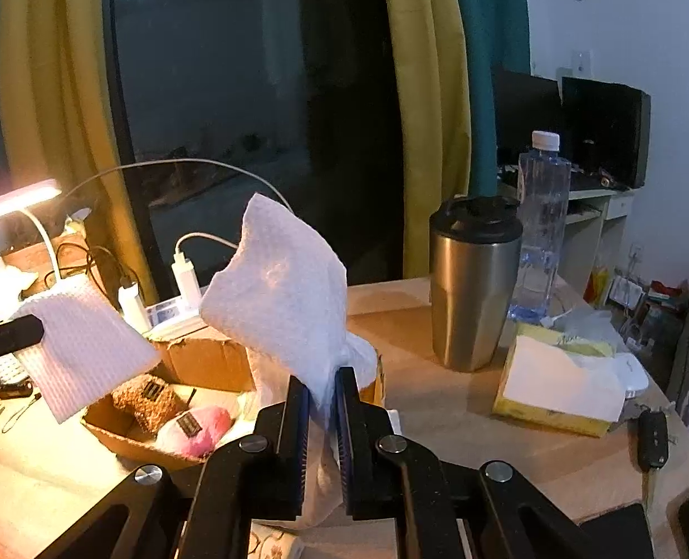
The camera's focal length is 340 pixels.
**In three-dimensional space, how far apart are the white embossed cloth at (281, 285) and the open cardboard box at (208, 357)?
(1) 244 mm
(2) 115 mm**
1

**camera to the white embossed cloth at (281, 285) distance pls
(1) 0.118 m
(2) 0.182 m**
1

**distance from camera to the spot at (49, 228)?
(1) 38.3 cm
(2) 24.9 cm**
1

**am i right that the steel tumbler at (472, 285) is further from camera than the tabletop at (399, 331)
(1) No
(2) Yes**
1

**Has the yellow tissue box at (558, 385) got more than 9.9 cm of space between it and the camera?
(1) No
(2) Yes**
2

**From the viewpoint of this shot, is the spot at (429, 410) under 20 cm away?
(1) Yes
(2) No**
2

